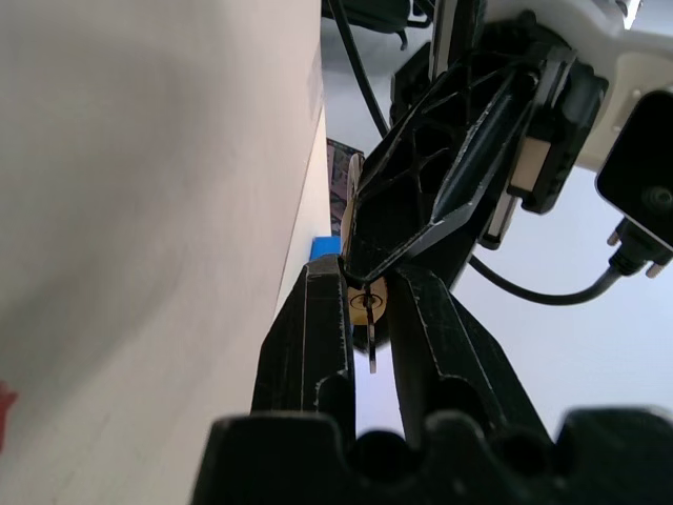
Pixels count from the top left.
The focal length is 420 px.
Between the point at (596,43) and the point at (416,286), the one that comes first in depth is the point at (416,286).
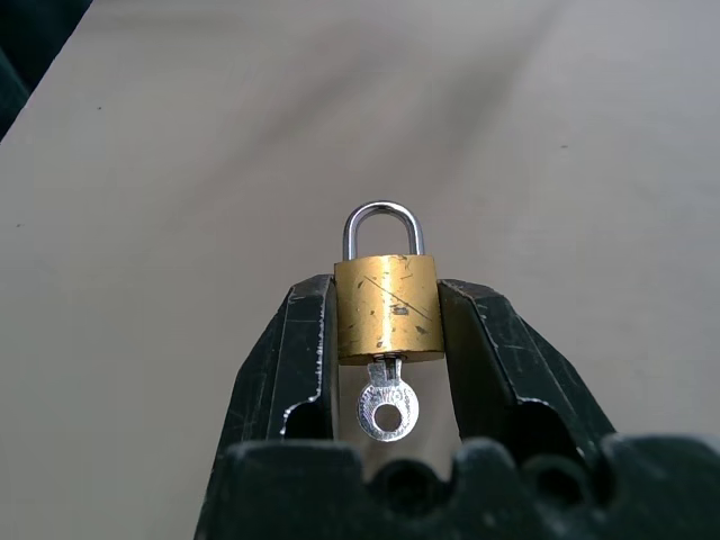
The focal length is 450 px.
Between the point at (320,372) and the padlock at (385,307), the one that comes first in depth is the point at (320,372).
